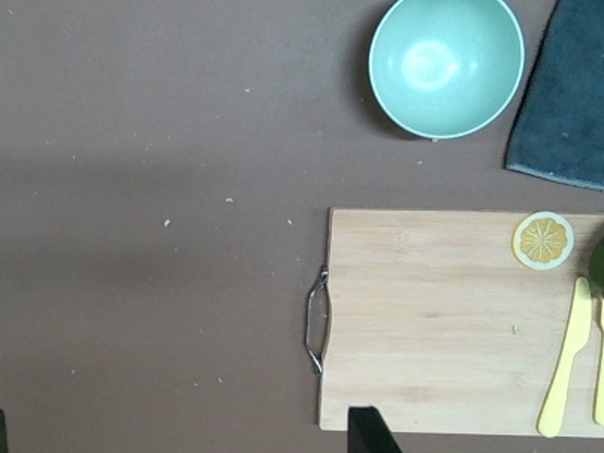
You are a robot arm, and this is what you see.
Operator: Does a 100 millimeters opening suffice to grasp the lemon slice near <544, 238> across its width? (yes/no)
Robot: yes
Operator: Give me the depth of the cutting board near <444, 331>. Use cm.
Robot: 58.5 centimeters
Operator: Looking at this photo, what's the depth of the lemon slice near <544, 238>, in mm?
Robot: 561 millimeters
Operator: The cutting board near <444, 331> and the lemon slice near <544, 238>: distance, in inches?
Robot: 5.2 inches
